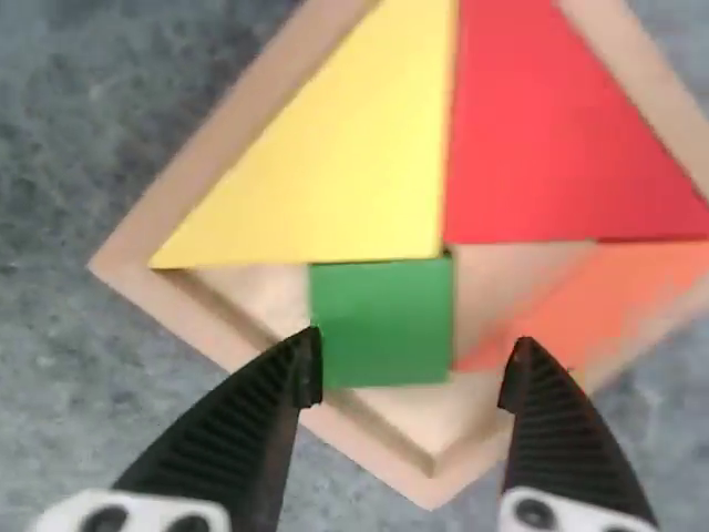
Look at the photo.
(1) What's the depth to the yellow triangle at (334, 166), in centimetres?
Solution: 11.7 centimetres
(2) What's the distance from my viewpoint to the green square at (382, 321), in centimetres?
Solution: 13.2 centimetres
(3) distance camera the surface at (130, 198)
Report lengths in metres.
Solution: 0.126 metres
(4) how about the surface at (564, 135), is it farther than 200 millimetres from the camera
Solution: no
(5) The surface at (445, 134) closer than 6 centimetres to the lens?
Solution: no
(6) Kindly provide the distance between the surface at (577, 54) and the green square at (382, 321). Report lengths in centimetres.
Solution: 7.7 centimetres
